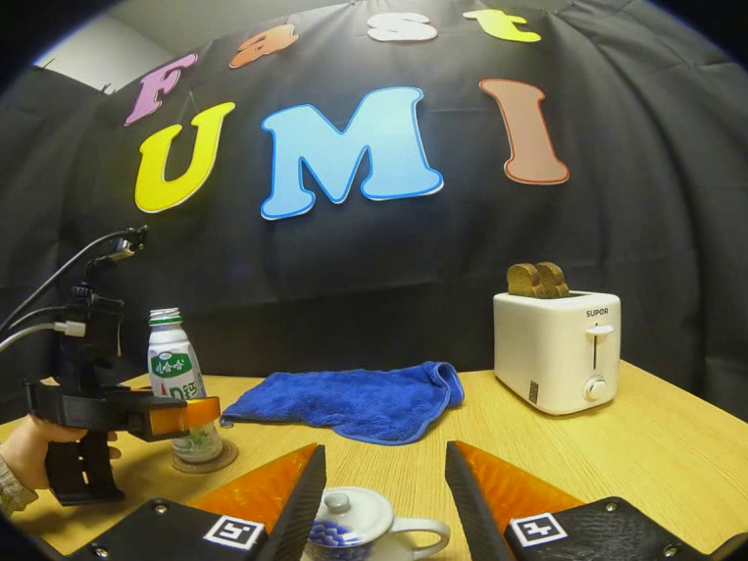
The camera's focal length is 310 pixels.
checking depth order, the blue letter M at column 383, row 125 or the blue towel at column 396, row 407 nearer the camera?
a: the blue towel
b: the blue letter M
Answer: a
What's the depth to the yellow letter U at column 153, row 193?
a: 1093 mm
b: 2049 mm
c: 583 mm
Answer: c
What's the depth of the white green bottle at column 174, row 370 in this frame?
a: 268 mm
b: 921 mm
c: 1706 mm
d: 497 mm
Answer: a
